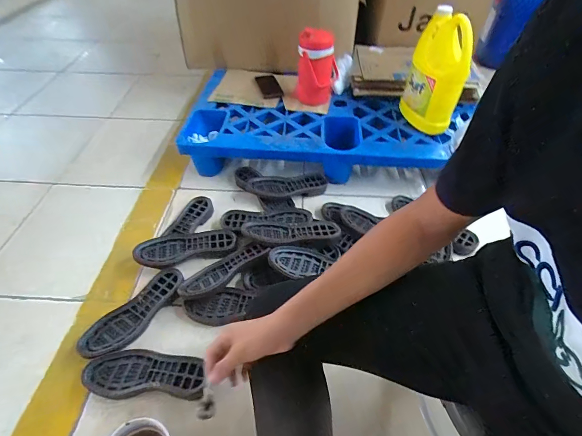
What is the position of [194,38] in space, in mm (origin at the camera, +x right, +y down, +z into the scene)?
(-343, -638, 1177)

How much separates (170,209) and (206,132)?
273 mm

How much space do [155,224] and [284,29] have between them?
2.927 feet

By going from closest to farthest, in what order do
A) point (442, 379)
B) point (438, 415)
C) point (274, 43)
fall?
point (442, 379) < point (438, 415) < point (274, 43)

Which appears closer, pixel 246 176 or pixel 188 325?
pixel 188 325

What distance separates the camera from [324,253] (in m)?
0.834

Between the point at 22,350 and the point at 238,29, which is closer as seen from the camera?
the point at 22,350

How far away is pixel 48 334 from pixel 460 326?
2.738 feet

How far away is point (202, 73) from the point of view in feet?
5.087

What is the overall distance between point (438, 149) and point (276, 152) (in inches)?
18.43

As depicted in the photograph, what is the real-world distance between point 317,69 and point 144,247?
2.428 feet

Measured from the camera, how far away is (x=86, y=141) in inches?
52.40

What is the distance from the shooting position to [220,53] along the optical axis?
1.335 metres

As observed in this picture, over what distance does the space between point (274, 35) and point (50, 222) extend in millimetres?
1026

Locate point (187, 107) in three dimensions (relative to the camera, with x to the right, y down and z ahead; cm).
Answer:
(-44.5, -47.1, 141.3)

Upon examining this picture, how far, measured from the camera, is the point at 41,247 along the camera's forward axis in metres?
0.880

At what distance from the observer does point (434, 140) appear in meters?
0.982

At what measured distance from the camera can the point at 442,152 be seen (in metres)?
0.942

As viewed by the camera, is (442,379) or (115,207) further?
(115,207)

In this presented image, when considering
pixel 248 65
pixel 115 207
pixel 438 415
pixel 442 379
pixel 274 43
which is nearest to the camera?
pixel 442 379

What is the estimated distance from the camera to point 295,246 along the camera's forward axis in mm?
819

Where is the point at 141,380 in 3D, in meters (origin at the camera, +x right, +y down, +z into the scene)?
(-0.294, 0.320, 0.650)

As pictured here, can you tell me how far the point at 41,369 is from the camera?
681 mm
